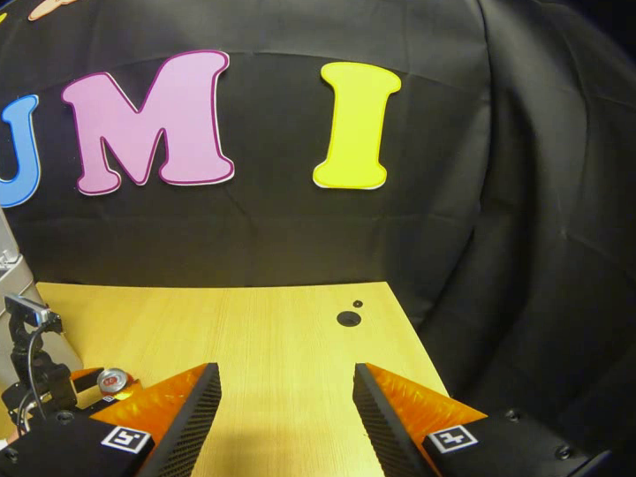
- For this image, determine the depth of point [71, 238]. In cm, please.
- around 52.2 centimetres
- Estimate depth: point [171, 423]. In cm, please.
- around 7.1 centimetres
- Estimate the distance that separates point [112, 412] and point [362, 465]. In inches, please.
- around 15.8 inches
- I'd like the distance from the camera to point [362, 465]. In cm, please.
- around 28.6 centimetres
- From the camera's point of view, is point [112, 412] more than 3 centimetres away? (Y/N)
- Y
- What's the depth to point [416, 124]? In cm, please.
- around 56.5 centimetres
